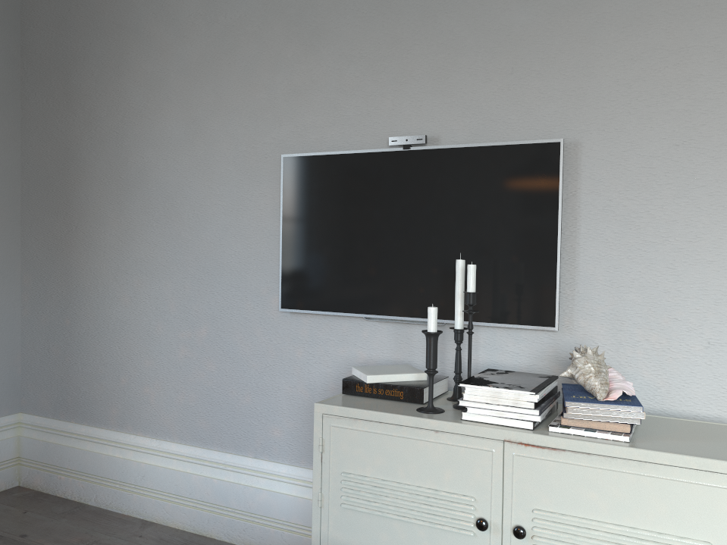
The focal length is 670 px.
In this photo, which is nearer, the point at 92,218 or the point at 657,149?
the point at 657,149

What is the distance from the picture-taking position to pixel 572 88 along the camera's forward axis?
7.00 ft

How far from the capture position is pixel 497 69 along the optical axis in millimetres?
2243

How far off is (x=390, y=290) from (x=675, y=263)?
0.92 metres

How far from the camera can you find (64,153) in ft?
10.5

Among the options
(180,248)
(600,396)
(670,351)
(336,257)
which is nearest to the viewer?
(600,396)

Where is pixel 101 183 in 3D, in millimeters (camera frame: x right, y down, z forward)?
(-1211, -410, 3096)

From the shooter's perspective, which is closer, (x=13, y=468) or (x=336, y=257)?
(x=336, y=257)

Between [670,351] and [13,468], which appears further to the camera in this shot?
[13,468]

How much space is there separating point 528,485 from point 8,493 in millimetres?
2687

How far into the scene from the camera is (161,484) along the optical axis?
115 inches

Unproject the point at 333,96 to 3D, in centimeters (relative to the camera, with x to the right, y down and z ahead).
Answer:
(-11, -66, 253)

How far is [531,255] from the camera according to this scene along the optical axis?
7.11ft

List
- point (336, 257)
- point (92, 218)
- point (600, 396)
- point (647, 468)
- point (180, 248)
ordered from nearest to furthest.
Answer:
point (647, 468), point (600, 396), point (336, 257), point (180, 248), point (92, 218)

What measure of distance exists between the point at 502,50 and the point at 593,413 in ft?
4.03

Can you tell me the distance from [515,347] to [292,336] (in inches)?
34.7

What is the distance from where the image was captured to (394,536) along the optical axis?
1884mm

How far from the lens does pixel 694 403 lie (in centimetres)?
200

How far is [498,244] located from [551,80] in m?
0.55

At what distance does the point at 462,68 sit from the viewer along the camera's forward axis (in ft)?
7.54

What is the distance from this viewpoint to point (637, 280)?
6.77 ft

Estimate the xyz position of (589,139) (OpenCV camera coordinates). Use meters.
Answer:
(0.71, -0.42, 2.12)

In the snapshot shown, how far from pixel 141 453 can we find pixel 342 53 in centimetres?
193
